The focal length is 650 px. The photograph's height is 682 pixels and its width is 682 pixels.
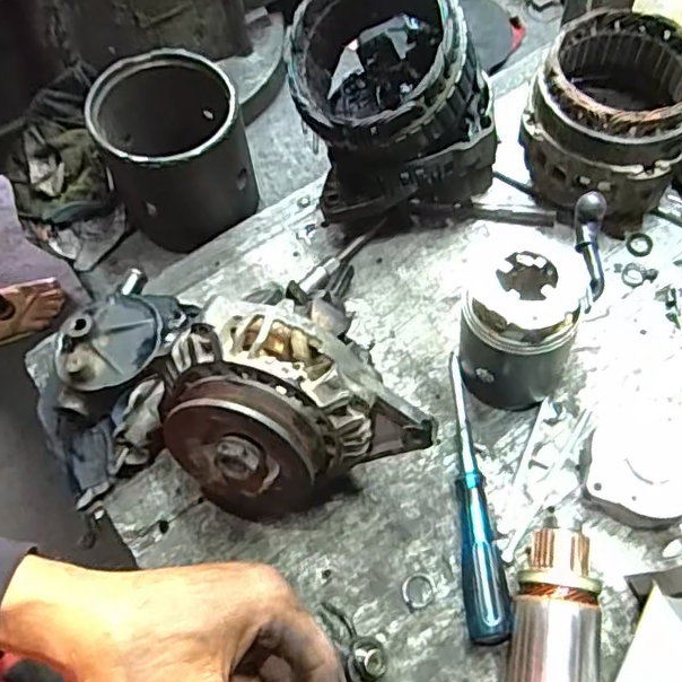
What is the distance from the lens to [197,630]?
294 mm

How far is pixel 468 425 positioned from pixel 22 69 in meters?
0.458

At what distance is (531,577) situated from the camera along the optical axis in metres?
0.382

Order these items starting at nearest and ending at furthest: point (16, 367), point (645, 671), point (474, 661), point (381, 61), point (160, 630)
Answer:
point (160, 630)
point (645, 671)
point (474, 661)
point (381, 61)
point (16, 367)

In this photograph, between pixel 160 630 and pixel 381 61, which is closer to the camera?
pixel 160 630

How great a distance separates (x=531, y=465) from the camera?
451 mm

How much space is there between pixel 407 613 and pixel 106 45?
20.02 inches

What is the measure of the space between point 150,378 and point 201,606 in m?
0.193

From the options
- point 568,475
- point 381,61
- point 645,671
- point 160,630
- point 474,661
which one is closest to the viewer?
point 160,630

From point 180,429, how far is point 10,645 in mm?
133

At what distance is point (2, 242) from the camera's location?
1693 mm

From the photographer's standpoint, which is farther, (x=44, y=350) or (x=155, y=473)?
(x=44, y=350)

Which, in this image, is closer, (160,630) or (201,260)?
(160,630)

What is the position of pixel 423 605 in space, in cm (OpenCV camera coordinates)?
(5.6, 17.3, 42.1)

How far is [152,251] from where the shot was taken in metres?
0.606

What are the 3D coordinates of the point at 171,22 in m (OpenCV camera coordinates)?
(-0.145, -0.278, 0.588)

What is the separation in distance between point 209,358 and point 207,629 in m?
0.146

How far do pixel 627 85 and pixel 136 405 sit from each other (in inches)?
18.12

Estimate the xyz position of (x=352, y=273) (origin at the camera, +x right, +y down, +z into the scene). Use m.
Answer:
(0.012, -0.054, 0.524)

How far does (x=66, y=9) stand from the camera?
1.702 ft

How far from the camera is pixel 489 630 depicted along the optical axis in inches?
15.20

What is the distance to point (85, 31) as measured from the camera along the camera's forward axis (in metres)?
0.546

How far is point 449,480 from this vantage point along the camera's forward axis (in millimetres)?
454
